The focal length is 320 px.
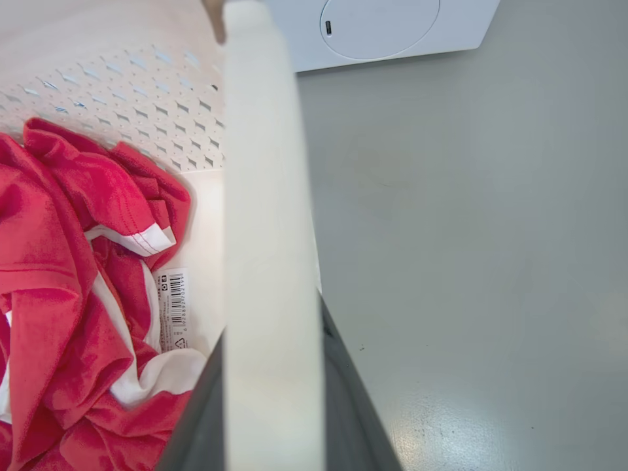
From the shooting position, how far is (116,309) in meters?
0.156

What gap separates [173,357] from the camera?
0.167m

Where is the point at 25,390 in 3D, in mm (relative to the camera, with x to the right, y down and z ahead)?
(-137, 74, 132)

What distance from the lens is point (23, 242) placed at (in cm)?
13.6

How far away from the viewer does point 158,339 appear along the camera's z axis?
0.592 feet

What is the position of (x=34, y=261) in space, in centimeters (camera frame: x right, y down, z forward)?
(-13.4, 1.3, 13.6)

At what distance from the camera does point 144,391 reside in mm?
151

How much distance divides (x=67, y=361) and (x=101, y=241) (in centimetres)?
6.7

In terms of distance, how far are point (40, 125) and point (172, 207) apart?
0.079 meters

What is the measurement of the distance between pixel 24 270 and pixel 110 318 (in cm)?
4.6

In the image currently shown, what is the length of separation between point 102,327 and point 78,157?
92 mm

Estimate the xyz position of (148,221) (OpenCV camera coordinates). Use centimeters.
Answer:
(-9.2, -0.8, 16.8)

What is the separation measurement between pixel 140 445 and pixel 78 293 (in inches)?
3.25

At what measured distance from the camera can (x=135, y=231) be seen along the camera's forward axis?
169mm

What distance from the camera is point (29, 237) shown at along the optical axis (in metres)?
0.138

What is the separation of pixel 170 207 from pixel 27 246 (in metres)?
0.074

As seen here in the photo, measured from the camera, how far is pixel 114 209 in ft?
0.541

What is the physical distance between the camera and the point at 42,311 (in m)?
0.137
